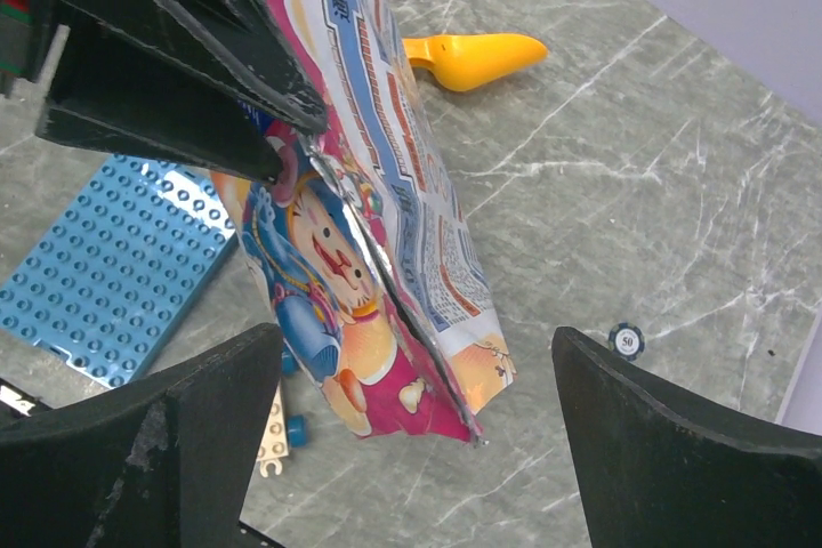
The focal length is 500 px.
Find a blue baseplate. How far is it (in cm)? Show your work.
Position in the image: (93, 301)
Edge pixels: (56, 221), (185, 311)
Apparent size = √((185 − 56)² + (311 − 221)²) = 157 px
True size ≈ 13.2 cm
Depth = focal length × true size ÷ apparent size = 500 × 13.2 ÷ 157 = 42.0 cm
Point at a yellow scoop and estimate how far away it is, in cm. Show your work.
Position in the image: (466, 62)
Edge pixels: (475, 35), (477, 86)
Apparent size = √((477 − 475)² + (86 − 35)²) = 51 px
True size ≈ 4.7 cm
Depth = focal length × true size ÷ apparent size = 500 × 4.7 ÷ 51 = 46.1 cm
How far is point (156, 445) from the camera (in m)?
0.083
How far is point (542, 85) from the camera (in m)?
0.548
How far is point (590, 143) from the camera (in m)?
0.547
